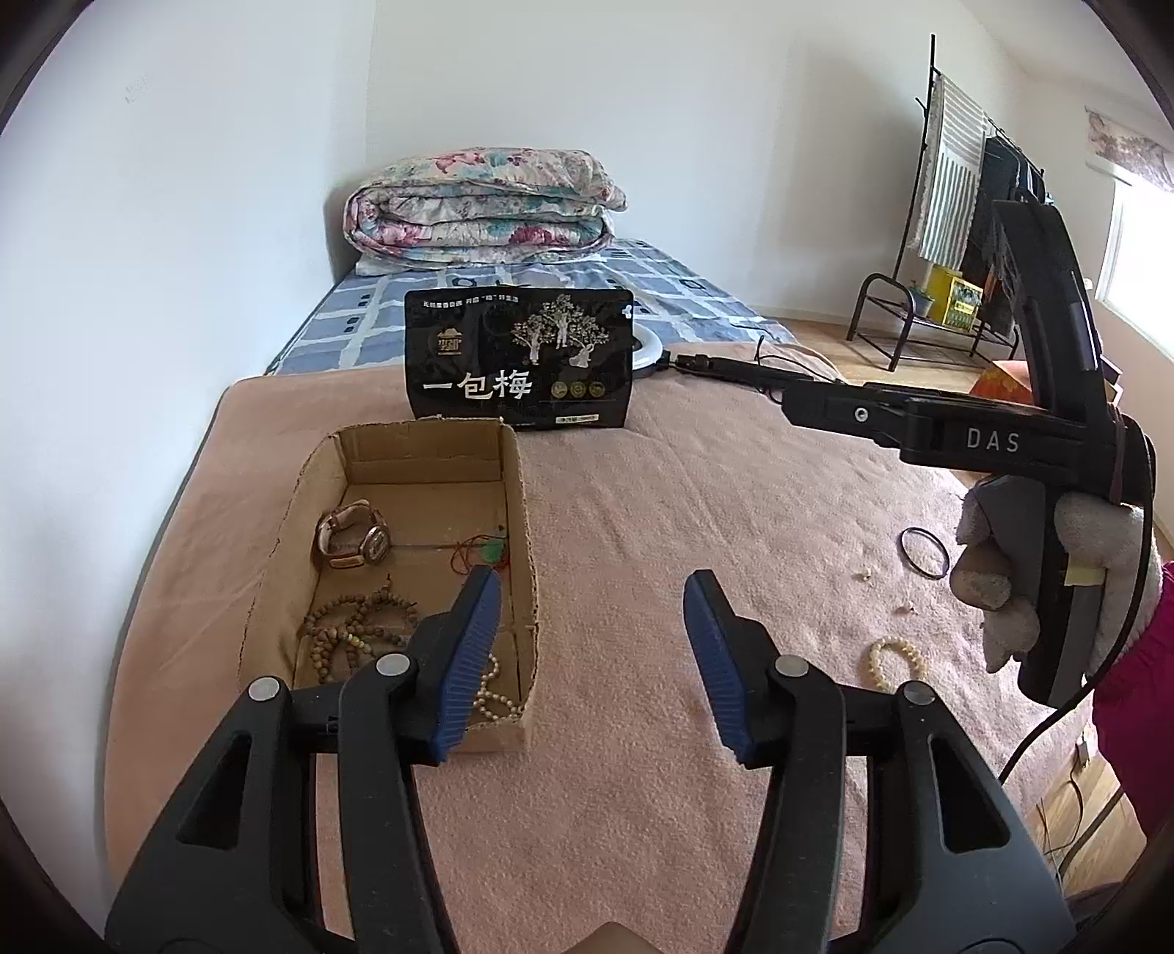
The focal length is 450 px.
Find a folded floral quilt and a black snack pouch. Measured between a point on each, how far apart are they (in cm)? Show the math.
Folded floral quilt: at (484, 205), depth ≈ 100.5 cm
Black snack pouch: at (516, 366), depth ≈ 45.5 cm
Difference in the image plane ≈ 59.4 cm
Depth difference = 100.5 - 45.5 = 55.0 cm
Distance = √(difference in the image plane² + depth difference²) = √(59.4² + 55.0²) = 81.0 cm
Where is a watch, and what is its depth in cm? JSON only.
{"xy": [348, 535], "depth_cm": 33.3}
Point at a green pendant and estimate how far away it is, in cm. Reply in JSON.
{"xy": [488, 554], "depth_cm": 33.9}
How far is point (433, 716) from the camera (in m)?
0.071
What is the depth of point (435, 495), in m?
0.386
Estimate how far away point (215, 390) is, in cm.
44.4
